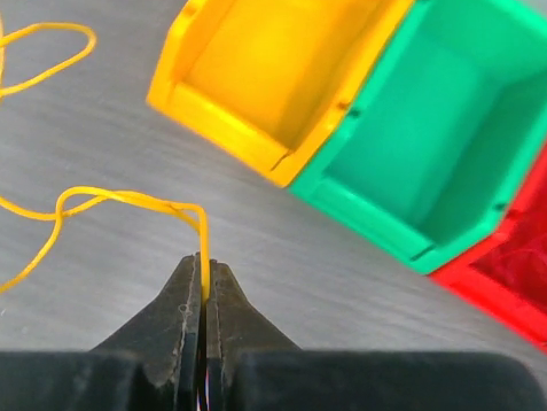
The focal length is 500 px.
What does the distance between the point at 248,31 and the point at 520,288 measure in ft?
0.945

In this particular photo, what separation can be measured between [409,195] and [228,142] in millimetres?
153

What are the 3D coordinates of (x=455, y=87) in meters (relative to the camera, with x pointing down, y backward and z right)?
(-0.094, -0.417, 0.144)

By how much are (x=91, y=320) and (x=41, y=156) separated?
5.20 inches

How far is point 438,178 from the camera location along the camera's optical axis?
412 mm

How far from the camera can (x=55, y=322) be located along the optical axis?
1.185 feet

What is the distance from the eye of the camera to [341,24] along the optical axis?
1.329 feet

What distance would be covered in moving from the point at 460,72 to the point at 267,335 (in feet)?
1.261

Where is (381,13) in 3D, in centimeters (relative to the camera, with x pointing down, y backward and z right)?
(-13.2, -35.4, 7.3)

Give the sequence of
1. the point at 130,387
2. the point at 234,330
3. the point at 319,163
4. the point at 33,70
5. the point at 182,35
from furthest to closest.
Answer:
1. the point at 33,70
2. the point at 319,163
3. the point at 182,35
4. the point at 234,330
5. the point at 130,387

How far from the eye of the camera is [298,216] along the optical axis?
396mm

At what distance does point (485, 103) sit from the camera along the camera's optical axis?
0.420 meters

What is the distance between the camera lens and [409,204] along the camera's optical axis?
0.407 meters

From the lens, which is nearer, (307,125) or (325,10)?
(307,125)

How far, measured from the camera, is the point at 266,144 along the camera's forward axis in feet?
1.147

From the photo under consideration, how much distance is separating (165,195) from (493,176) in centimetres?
23.4

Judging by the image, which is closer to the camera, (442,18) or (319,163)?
(319,163)

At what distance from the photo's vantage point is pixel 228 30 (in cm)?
38.8

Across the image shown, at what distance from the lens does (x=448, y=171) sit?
0.414m

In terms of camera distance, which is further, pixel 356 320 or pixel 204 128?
pixel 356 320

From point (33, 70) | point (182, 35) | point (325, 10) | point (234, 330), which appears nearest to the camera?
point (234, 330)

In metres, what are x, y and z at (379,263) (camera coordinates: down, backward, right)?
(0.046, -0.406, 0.082)

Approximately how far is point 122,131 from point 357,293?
0.224 meters
